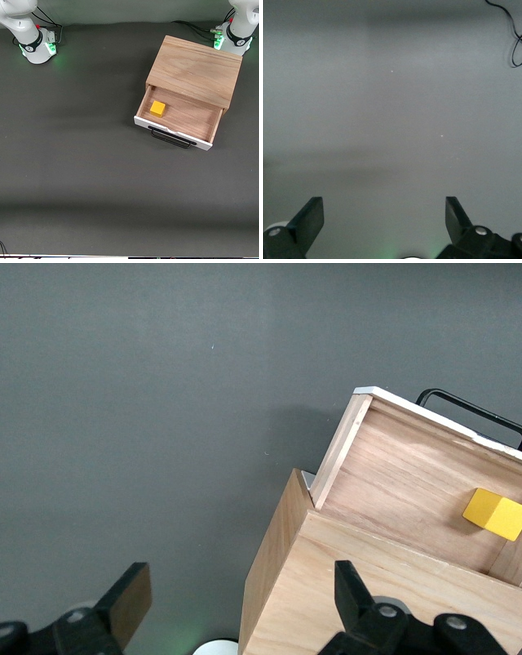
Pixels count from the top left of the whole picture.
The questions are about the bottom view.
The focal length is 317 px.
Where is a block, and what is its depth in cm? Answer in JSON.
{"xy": [494, 514], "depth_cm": 40.0}
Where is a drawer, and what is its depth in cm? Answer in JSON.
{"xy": [408, 468], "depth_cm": 42.9}
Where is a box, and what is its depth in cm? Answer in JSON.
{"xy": [408, 580], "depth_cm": 39.0}
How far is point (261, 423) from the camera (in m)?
0.55
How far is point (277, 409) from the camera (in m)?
0.55
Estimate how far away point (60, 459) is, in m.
0.57
